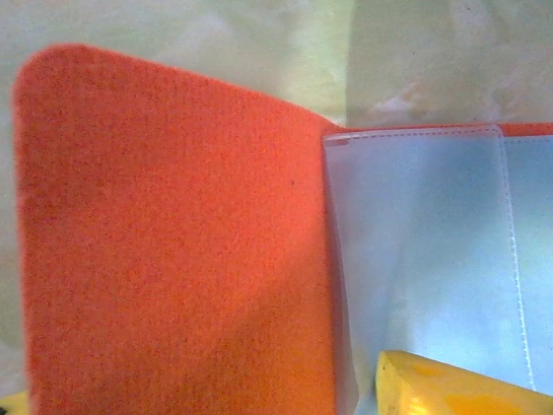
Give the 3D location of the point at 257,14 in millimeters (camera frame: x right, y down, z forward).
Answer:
(-5, -48, 101)

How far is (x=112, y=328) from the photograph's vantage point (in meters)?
0.06

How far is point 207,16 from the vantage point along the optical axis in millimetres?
98

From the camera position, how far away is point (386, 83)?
0.356ft

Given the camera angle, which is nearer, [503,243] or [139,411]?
[139,411]

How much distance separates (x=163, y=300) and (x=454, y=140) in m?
0.08

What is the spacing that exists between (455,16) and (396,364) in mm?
97

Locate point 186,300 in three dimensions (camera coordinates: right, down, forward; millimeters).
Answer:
(-16, 16, 68)

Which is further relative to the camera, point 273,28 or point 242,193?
point 273,28

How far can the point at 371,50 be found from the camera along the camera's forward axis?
0.11 m

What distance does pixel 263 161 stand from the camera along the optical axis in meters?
0.08

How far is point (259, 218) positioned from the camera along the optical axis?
8.0cm

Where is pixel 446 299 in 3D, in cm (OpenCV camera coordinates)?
(4.3, 2.3, 9.9)

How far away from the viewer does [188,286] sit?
0.225 ft

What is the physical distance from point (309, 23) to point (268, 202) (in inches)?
2.07

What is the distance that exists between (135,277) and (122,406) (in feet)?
0.07

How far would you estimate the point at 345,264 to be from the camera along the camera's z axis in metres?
0.10

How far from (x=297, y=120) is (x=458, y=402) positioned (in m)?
0.06

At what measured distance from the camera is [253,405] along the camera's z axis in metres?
0.08
